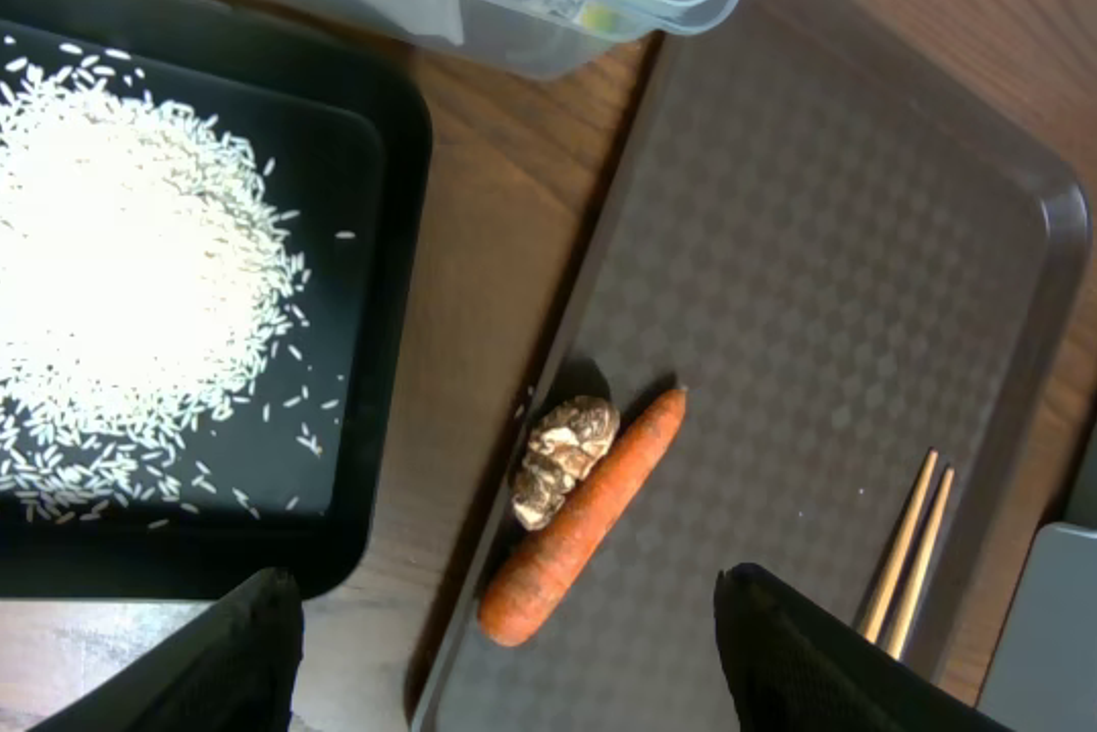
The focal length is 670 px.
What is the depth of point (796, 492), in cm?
34.4
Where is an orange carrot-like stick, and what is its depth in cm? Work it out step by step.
Location: (531, 586)
Edge pixels: (490, 637), (682, 389)
Span in pixels = √((682 - 490)² + (637 - 389)²) = 314 px
Real span ≈ 13.4 cm
Depth = focal length × real span / span in pixels = 670 × 13.4 / 314 = 28.6 cm
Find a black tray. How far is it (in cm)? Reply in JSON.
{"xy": [327, 111], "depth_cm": 24.7}
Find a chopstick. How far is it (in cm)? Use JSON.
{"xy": [906, 610], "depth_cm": 37.6}
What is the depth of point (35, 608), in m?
0.236
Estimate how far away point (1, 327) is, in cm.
22.1
